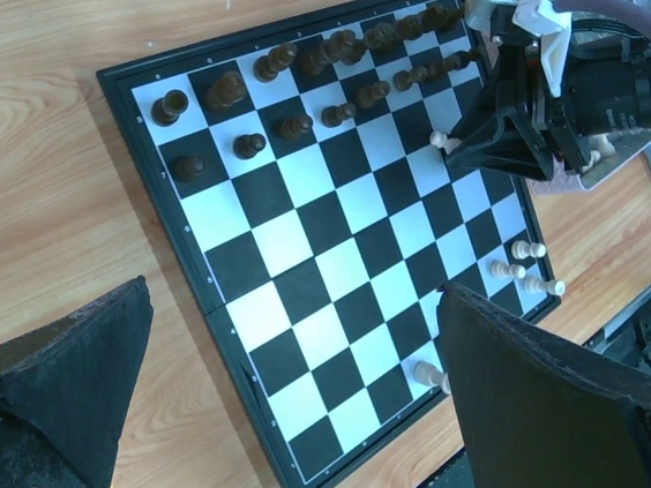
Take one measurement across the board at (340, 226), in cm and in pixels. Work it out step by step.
Physical span ≈ 31.4 cm
Endpoints: (278, 22), (403, 429)
Span in pixels = sqrt((403 - 278)^2 + (429 - 22)^2) = 426 px
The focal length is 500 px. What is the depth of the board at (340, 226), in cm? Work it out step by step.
Depth = focal length * physical span / span in pixels = 500 * 31.4 / 426 = 36.9 cm
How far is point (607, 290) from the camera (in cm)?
55.0
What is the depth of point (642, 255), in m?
0.583
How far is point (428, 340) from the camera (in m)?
0.400
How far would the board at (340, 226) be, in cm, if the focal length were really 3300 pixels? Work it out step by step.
Depth = focal length * physical span / span in pixels = 3300 * 31.4 / 426 = 243.2 cm
